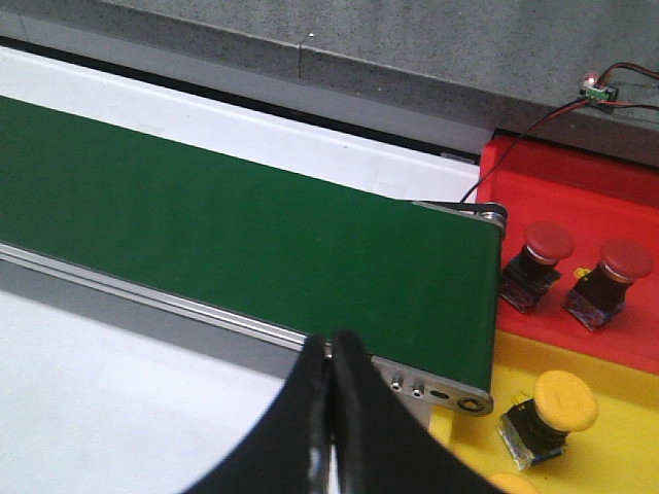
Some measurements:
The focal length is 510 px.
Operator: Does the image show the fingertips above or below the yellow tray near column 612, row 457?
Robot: above
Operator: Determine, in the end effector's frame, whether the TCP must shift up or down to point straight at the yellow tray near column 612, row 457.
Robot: down
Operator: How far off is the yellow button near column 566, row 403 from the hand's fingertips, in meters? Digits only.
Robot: 0.242
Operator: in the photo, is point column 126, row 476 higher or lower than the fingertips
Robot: lower
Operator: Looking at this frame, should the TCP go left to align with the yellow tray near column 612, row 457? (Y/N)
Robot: N
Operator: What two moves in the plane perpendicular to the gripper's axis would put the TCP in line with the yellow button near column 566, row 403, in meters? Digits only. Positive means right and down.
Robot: 0.138, 0.129
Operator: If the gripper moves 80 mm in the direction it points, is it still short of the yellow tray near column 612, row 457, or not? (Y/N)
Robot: Y
